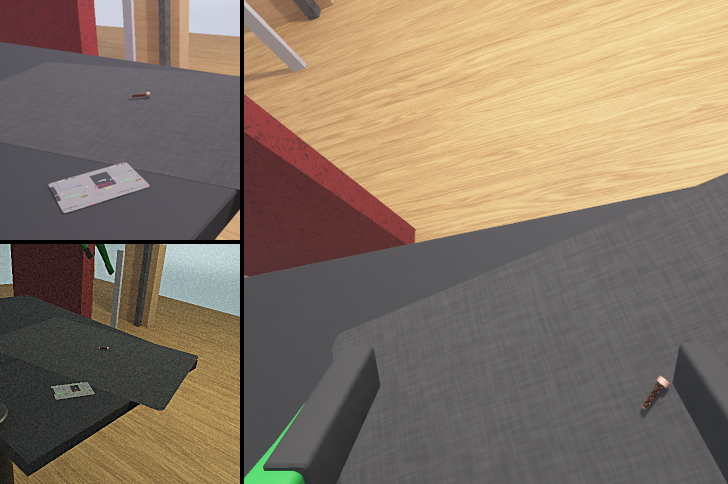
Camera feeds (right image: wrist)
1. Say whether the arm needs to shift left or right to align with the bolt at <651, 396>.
right
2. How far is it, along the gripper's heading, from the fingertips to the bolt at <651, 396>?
about 143 millimetres
